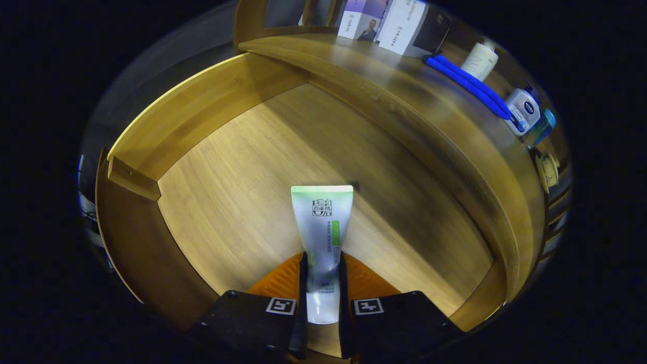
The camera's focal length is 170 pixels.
Depth-wise, the spot at (213, 169) exceeds the spot at (307, 212) by 34 mm.
Looking at the spot at (367, 125) and the spot at (271, 215), the one further back is the spot at (367, 125).
The estimated depth of the open drawer at (241, 202) from the camera is 159 mm.
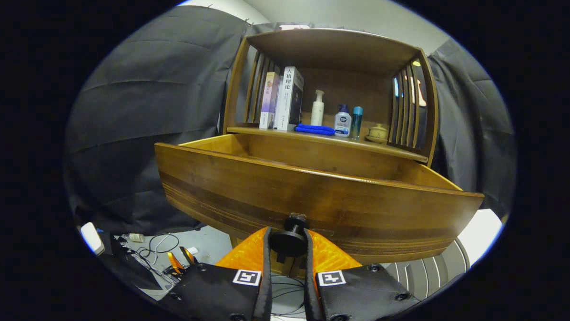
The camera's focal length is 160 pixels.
Depth-wise, the blue cloth at (315, 129) exceeds the dark round knob at (291, 238) by 396 mm.
Looking at the spot at (290, 65) and the spot at (269, 105), the one further back is the spot at (290, 65).
The estimated depth of the spot at (371, 106) from the camera is 577 mm.
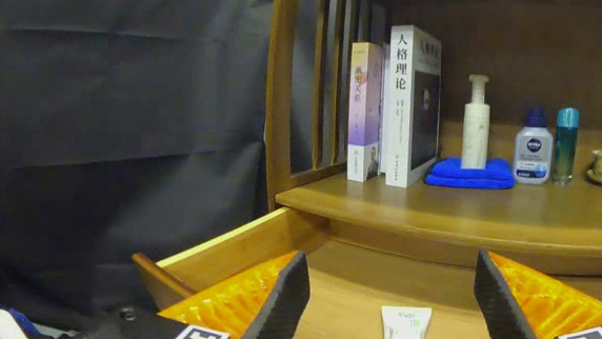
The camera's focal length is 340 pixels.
Depth-wise, the spot at (116, 220) exceeds the spot at (287, 91) by 383 mm.
Looking at the open drawer at (352, 318) and the spot at (407, 53), the one further back is the spot at (407, 53).
The estimated depth of the spot at (390, 307) from the camera is 362 mm.
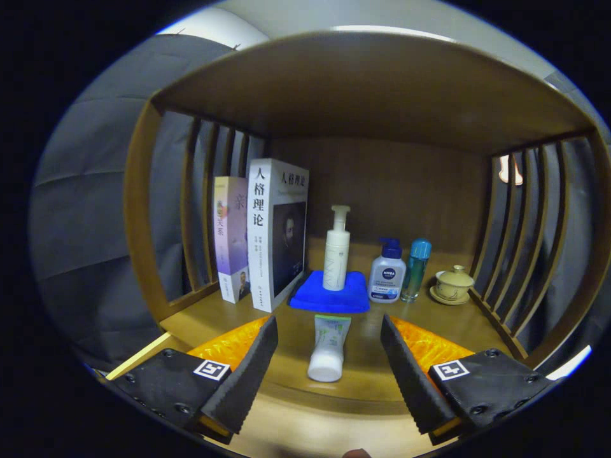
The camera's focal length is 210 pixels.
Depth-wise, the saucer at (450, 300) exceeds the countertop at (469, 322) by 61 mm.
The estimated depth of the white pump bottle at (335, 249) from the camera is 362 mm.
